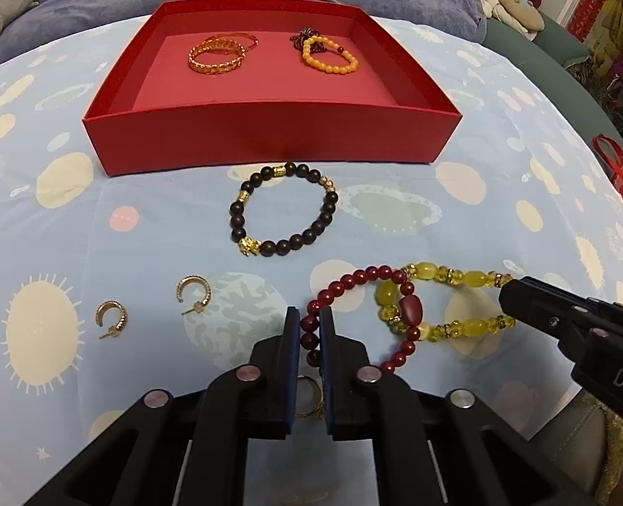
Q1. Checking: how far is pixel (192, 161) from the red tray @ (270, 141)?
A. 2 inches
B. 1 inch
A1. A.

Q2. For this image, determine the depth of pixel (192, 161).
A. 13 inches
B. 7 inches
A2. B.

Q3. Which has more distance from the camera: the red tray @ (270, 141) or pixel (455, 216)?
A. the red tray @ (270, 141)
B. pixel (455, 216)
A3. B.

Q4. Estimate the distance that separates pixel (455, 216) and pixel (150, 292).
A. 31 inches
B. 16 inches
C. 8 inches
A4. C.

Q5. which one closer to camera, pixel (331, 335) or pixel (467, 367)?
A. pixel (467, 367)
B. pixel (331, 335)
A5. B.

